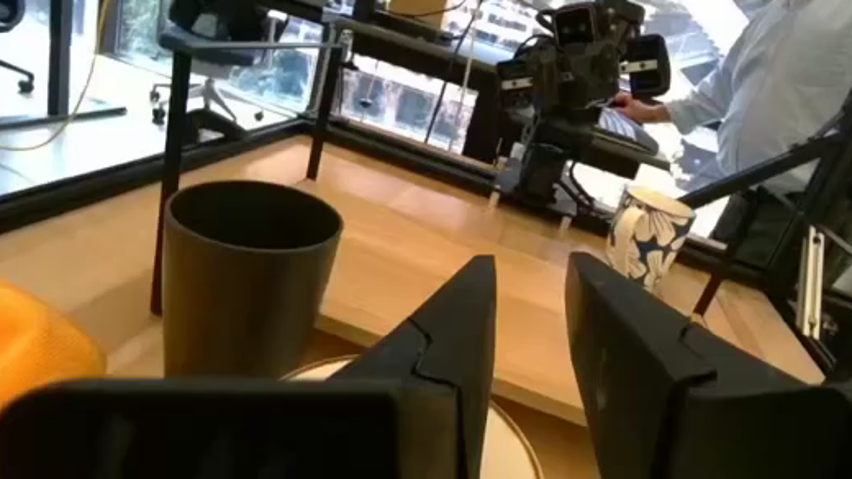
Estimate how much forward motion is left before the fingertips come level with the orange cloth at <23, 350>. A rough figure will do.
About 0.10 m.
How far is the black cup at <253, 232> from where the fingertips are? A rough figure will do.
Something like 0.21 m.
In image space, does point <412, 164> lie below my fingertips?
No.
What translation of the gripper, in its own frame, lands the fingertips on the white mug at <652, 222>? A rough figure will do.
In the gripper's own frame, the offset from the fingertips to the white mug at <652, 222> is 0.10 m right, 0.09 m down and 0.24 m forward.
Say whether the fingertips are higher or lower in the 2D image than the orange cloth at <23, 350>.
The fingertips are higher in the 2D image.
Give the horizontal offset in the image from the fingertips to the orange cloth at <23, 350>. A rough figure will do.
0.21 m left, approximately.
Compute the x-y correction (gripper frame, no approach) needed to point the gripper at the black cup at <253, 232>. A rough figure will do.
The gripper should go 0.13 m left and 0.06 m down.
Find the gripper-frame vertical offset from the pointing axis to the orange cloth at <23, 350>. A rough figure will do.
It's 0.09 m down.
